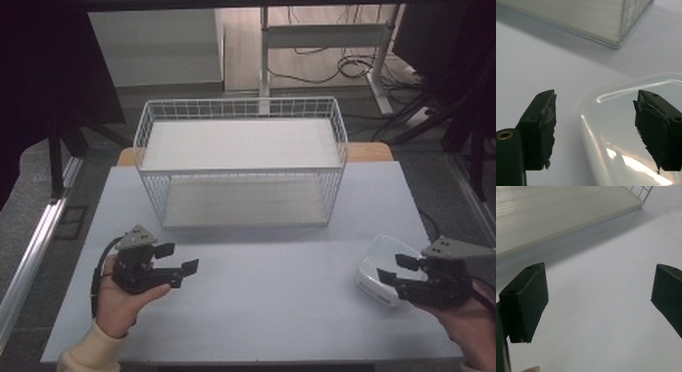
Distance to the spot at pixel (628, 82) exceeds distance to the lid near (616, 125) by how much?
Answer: From the viewpoint, the spot at pixel (628, 82) is farther than the lid near (616, 125) by approximately 36 mm.
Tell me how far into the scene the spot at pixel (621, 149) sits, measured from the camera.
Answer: Measured from the camera, the spot at pixel (621, 149) is 211 mm away.
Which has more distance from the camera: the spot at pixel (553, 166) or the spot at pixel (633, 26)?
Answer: Looking at the spot at pixel (633, 26) and the spot at pixel (553, 166), the one further back is the spot at pixel (633, 26).
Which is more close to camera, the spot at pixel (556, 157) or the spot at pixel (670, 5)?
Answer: Between the spot at pixel (556, 157) and the spot at pixel (670, 5), the one that comes first in depth is the spot at pixel (556, 157).
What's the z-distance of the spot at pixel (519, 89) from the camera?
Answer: The spot at pixel (519, 89) lies at roughly 267 mm from the camera.
